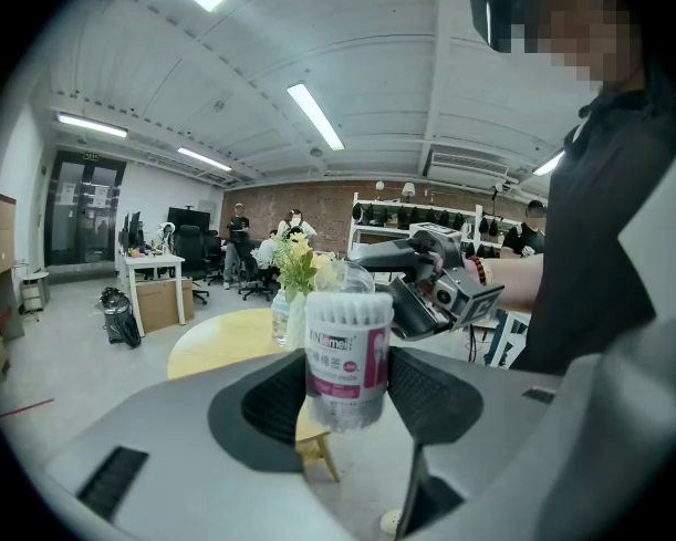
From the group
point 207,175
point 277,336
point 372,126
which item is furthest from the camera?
point 207,175

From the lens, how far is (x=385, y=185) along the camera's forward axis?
313.0 centimetres

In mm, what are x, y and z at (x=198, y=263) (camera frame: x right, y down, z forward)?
(-2198, -100, 2206)

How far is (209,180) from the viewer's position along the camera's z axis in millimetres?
3807

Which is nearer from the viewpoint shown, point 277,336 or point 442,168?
point 277,336

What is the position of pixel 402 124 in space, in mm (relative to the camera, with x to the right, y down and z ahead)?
(900, -2088, 1823)

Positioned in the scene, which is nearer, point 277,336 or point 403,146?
point 277,336

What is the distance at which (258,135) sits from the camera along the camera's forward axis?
237.8 centimetres

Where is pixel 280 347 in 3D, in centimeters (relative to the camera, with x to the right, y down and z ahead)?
(-17.4, 23.3, 46.4)

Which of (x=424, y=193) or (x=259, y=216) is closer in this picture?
(x=424, y=193)

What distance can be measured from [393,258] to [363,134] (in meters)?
3.015

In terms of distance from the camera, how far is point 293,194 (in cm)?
381.0

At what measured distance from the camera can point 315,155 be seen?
234.5 centimetres

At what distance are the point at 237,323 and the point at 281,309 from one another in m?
0.241

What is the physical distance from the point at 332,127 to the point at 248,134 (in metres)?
1.807

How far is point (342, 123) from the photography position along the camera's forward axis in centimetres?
201.6

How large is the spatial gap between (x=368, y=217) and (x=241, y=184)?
4146 mm

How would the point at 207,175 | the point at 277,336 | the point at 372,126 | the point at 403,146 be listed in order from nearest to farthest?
the point at 277,336 → the point at 372,126 → the point at 403,146 → the point at 207,175

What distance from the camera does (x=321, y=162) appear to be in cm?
319.2

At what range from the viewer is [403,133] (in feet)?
6.585

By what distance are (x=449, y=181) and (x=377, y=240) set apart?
6.012 feet

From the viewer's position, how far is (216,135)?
7.272ft

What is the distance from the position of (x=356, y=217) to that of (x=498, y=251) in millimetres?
2385
